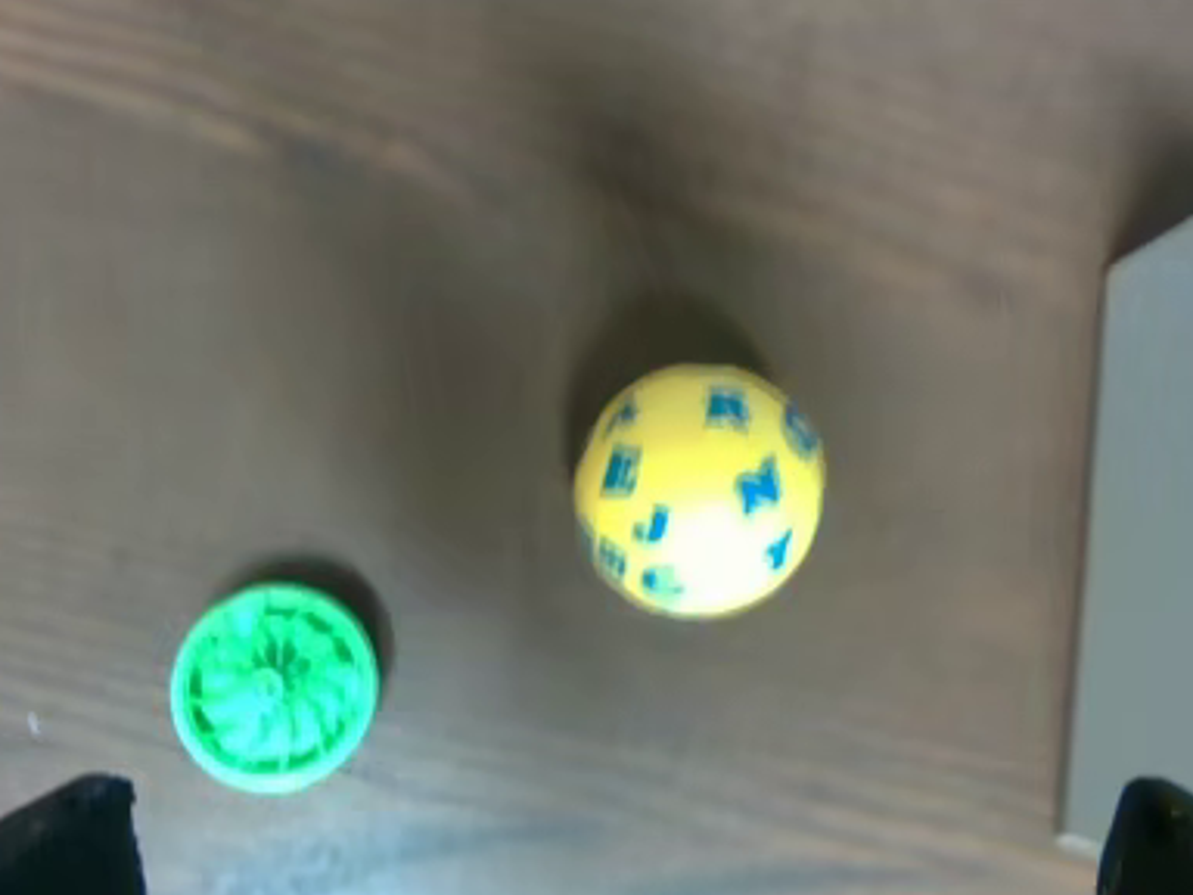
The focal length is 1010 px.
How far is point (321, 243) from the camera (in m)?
0.304
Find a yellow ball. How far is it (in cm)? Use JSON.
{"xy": [700, 477], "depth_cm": 24.1}
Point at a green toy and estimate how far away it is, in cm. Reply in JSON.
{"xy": [278, 660], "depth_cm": 26.0}
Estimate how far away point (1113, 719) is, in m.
0.296
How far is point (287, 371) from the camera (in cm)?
29.7
